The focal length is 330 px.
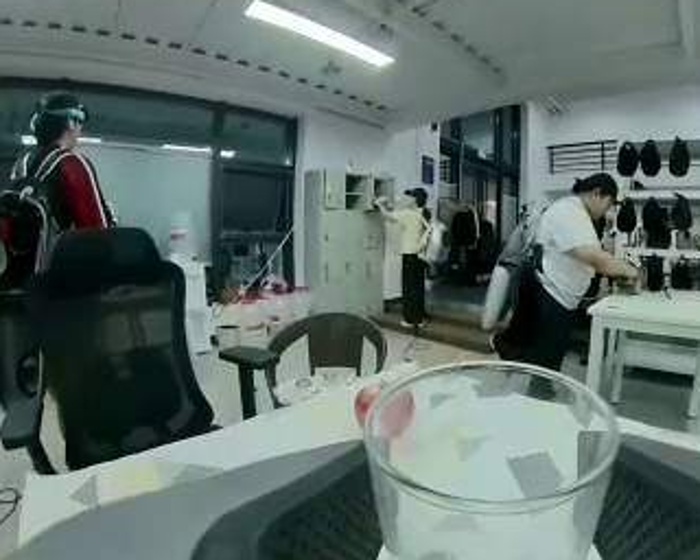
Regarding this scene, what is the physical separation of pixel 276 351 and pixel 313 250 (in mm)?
2383

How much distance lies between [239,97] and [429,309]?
10.833 ft

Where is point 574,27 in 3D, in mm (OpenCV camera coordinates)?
(1645, -2177, 1886)

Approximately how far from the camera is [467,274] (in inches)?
214.91

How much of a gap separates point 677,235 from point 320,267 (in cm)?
339.2

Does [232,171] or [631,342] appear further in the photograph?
[232,171]

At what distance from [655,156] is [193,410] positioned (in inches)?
114.08

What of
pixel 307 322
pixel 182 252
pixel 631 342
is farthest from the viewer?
pixel 182 252

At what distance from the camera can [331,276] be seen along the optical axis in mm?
3841

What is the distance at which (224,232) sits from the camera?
383.4cm

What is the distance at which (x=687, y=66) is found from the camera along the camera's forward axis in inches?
58.89

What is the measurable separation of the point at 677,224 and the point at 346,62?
341.9 cm

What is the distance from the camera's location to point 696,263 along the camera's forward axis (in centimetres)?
137.2

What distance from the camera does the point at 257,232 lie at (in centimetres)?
405.0

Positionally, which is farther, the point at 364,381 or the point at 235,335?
the point at 235,335

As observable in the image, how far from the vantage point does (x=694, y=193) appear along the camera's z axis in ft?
4.344

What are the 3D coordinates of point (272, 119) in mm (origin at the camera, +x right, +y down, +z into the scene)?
(-1023, -1906, 3990)

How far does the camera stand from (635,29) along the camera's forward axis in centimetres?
160.2

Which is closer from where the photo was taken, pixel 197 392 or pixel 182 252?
pixel 197 392

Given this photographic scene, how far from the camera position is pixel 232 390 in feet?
8.294

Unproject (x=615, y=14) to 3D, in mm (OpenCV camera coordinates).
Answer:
(1814, -2149, 1548)

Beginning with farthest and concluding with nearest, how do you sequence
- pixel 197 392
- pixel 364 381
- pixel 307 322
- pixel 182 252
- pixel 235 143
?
pixel 235 143
pixel 182 252
pixel 307 322
pixel 197 392
pixel 364 381

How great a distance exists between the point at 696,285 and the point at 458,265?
4229mm
